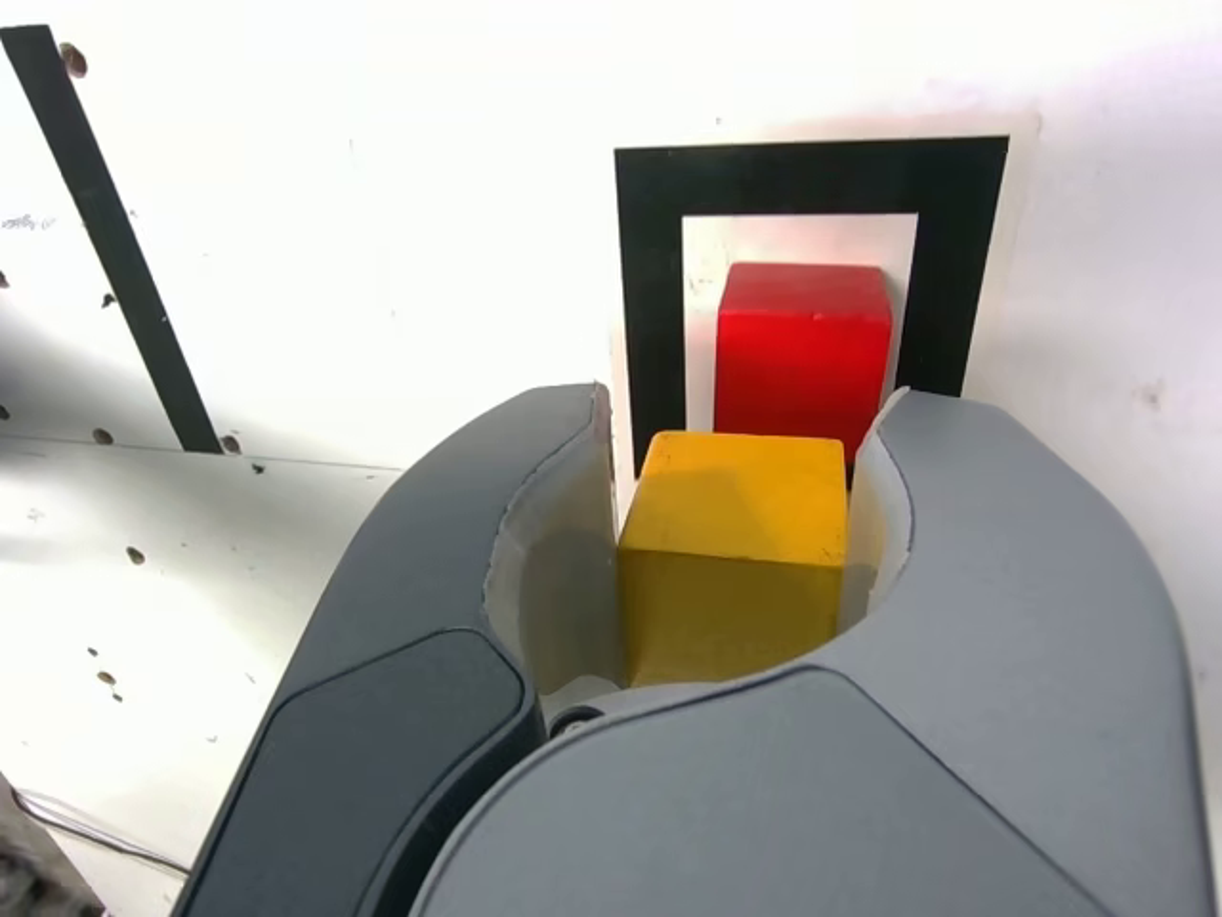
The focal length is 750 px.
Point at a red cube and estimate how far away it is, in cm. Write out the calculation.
Location: (804, 329)
Edge pixels: (716, 356), (885, 366)
Apparent span = √((885 − 716)² + (366 − 356)²) = 169 px
Physical span ≈ 3.9 cm
Depth = focal length × physical span / apparent span = 750 × 3.9 / 169 = 17.3 cm
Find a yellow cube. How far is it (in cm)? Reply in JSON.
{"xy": [722, 606], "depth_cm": 12.4}
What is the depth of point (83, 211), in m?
0.253
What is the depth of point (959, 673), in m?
0.063
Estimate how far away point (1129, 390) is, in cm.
20.0
